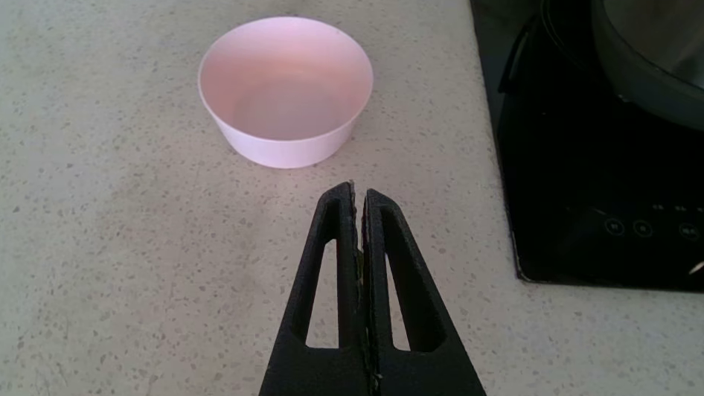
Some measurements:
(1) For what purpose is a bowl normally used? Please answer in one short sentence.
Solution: A bowl is normally used to hold food or liquids.
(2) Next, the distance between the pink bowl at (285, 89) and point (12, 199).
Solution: 218 mm
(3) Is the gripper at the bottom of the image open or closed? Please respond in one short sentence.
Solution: The gripper is closed.
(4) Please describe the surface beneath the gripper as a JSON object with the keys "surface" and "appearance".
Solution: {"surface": "countertop", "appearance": "light-coloured with darker speckles"}
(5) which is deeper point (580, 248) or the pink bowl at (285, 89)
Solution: the pink bowl at (285, 89)
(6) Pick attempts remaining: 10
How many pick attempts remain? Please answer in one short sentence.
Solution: There are 10 pick attempts remaining.
